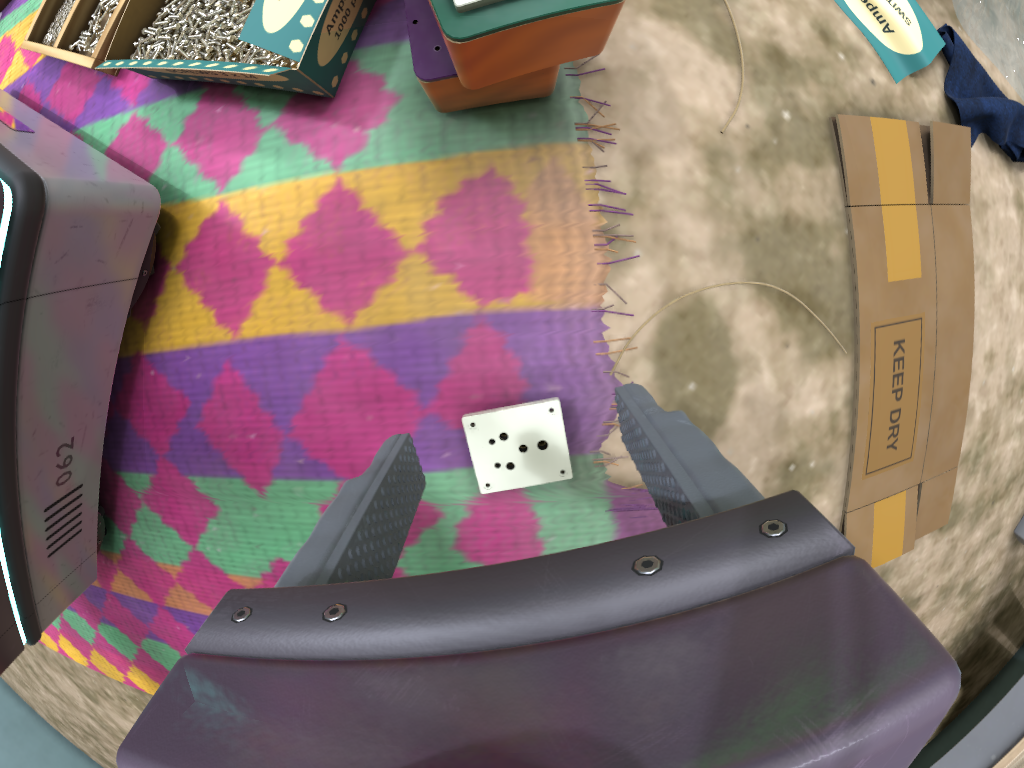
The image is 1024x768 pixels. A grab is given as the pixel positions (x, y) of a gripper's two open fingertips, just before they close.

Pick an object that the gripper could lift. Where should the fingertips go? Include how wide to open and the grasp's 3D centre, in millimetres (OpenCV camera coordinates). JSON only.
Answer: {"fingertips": [[458, 447], [579, 425]], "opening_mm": 84, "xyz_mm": [4, 36, 316]}

